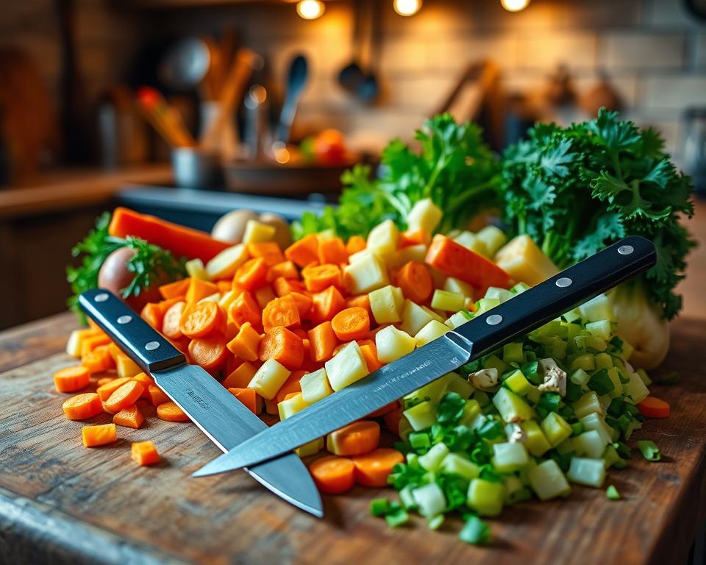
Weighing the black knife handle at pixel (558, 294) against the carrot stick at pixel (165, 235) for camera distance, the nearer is the black knife handle.
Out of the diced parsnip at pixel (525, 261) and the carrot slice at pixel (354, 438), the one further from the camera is the diced parsnip.
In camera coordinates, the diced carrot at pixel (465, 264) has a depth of 73.9 cm.
